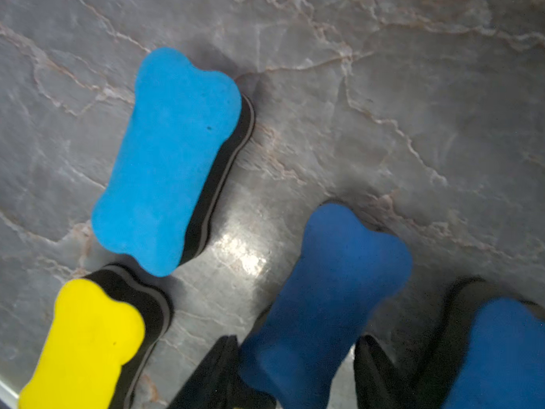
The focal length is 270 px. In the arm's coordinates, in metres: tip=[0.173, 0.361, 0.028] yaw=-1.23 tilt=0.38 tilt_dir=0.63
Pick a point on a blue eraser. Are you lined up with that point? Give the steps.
Blue eraser: pixel (190, 122)
Where the gripper would land: (294, 354)
Gap right in the picture ≈ -0.036 m
Gap up in the picture ≈ 0.077 m
Picture right, in the arm's axes = (cos(yaw), sin(yaw)) = (cos(-1.23), sin(-1.23)) = (0.334, -0.942)
Picture up, in the arm's axes = (-sin(yaw), cos(yaw)) = (0.942, 0.334)
Move = gap right × picture right + gap up × picture up = -0.036 × (0.334, -0.942) + 0.077 × (0.942, 0.334) = (0.061, 0.060) m
Target = tip + move = (0.173, 0.361) + (0.061, 0.060) = (0.234, 0.421) m
Distance to move = √(0.061² + 0.060²) = 0.086 m
Lined up (within 0.02 m)? 0.086 ≥ 0.02, so no
